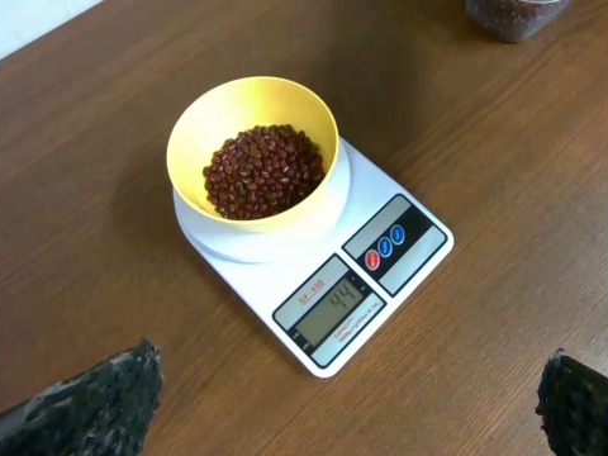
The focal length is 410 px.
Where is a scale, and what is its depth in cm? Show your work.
Pixel: (323, 276)
Edges: (240, 296), (373, 163)
Size in the image = sqrt((373 - 240)**2 + (296 - 163)**2) = 188 px
Real size ~ 15.1 cm
Distance from the camera = focal length * real size / size in the image = 410 * 15.1 / 188 = 32.9 cm
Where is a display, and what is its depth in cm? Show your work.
Pixel: (343, 298)
Edges: (304, 337), (353, 288)
Size in the image = sqrt((353 - 304)**2 + (337 - 288)**2) = 69 px
Real size ~ 5.1 cm
Distance from the camera = focal length * real size / size in the image = 410 * 5.1 / 69 = 30.3 cm
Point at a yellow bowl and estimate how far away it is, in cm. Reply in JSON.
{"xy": [261, 100], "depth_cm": 32.1}
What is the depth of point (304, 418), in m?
0.29
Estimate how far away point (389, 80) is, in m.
0.41
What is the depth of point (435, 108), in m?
0.40
